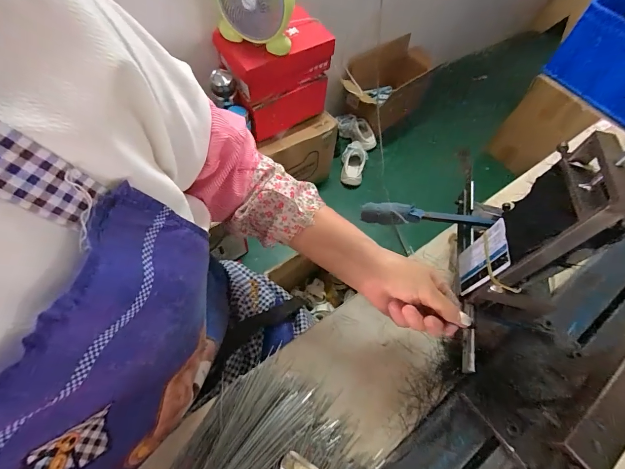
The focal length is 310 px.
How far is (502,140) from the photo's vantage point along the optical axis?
138.4cm

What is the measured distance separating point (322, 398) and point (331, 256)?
16.2cm

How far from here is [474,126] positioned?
1.421 metres

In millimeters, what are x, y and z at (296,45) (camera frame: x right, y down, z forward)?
(-48, -567, 944)

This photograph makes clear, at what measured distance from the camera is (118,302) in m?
0.180

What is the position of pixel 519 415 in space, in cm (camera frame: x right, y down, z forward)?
(21.0, 18.4, 32.0)

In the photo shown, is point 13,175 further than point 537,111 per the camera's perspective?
No

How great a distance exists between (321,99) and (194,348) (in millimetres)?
1007

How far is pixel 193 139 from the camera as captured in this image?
265mm

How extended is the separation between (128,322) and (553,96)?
1.536 meters

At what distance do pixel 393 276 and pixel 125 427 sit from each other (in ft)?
0.860

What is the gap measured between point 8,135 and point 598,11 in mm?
1464

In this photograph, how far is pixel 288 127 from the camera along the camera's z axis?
1.134 m

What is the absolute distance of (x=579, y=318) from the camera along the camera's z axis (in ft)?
1.271

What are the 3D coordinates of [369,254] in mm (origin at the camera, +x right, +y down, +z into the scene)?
(60, 21, 336)

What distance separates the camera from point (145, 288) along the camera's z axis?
19.2 centimetres

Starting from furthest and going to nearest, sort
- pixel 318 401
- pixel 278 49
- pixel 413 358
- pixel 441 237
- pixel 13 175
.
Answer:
pixel 278 49 → pixel 441 237 → pixel 413 358 → pixel 318 401 → pixel 13 175

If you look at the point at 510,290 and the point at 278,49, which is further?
the point at 278,49

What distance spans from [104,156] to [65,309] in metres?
0.080

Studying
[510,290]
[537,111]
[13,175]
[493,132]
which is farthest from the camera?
[493,132]

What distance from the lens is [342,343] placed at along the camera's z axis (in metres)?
0.398

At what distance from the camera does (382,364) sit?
0.389 m

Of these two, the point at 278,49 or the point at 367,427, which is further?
the point at 278,49
